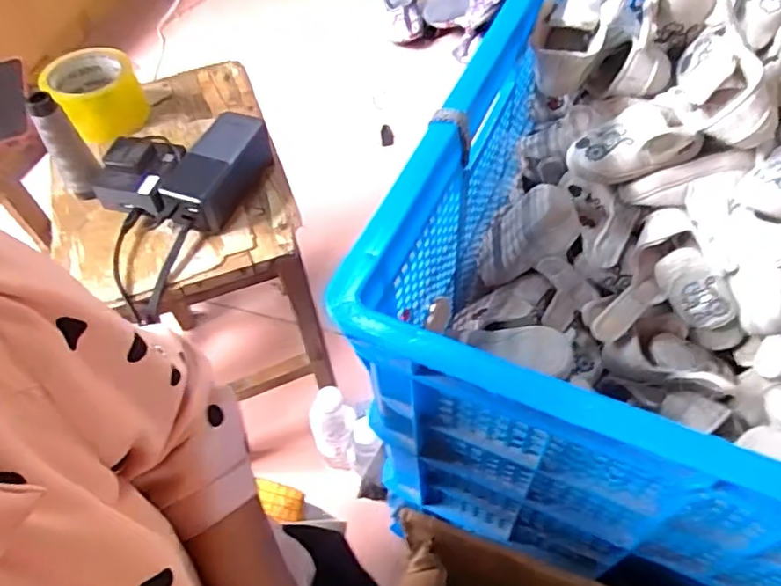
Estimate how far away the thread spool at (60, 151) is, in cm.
59.4
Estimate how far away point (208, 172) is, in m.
0.585
